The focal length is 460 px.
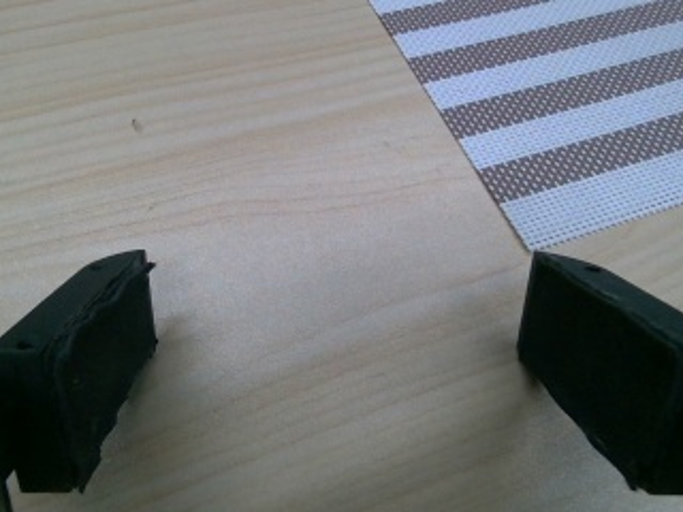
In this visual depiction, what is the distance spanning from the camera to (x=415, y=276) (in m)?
0.111

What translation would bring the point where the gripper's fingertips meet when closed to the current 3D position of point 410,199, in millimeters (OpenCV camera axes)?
(18, -21, 8)

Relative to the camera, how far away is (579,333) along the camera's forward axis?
0.249 feet

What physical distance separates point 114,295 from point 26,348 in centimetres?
1.8

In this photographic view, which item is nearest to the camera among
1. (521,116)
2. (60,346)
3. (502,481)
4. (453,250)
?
(60,346)

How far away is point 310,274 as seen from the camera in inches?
4.28

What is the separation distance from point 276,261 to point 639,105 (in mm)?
117

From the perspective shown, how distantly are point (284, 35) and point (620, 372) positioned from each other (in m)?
0.131

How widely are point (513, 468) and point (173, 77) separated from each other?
13.4cm

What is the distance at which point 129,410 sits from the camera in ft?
0.299

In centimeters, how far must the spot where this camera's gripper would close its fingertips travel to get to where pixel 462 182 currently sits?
4.3

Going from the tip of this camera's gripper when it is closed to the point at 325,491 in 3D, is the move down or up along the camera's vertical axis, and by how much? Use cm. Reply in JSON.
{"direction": "down", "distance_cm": 3.9}

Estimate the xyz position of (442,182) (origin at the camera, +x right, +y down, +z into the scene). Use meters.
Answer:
(0.026, -0.019, 0.124)

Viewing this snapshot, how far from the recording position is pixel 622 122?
14.0 centimetres

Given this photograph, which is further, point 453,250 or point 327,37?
point 327,37

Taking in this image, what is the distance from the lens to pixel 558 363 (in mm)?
83

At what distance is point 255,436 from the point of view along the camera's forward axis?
3.59 inches

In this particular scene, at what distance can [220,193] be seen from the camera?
117 millimetres

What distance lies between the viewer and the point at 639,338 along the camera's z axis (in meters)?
0.066

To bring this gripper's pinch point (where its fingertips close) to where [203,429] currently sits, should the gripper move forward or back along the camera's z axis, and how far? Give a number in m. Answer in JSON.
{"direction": "back", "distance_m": 0.022}

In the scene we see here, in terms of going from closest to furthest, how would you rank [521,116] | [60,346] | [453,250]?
[60,346]
[453,250]
[521,116]

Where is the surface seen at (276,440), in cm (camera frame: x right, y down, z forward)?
(-1.3, 3.7, 9.1)

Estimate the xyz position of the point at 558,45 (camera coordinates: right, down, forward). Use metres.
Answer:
(0.069, -0.067, 0.154)

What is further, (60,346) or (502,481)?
(502,481)

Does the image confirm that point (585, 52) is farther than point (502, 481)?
Yes

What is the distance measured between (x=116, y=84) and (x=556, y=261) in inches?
4.97

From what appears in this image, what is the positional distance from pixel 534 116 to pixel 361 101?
50 mm
